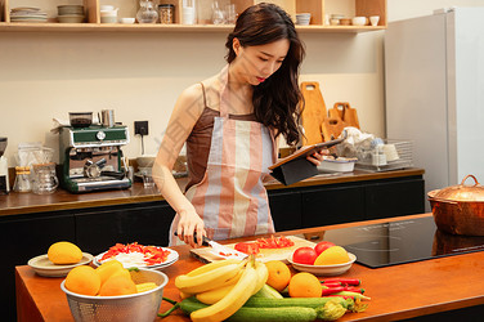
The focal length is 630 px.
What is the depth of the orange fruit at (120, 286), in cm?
130.1
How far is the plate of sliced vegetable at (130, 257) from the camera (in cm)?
176.6
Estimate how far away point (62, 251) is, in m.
1.741
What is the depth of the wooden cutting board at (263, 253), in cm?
187.5
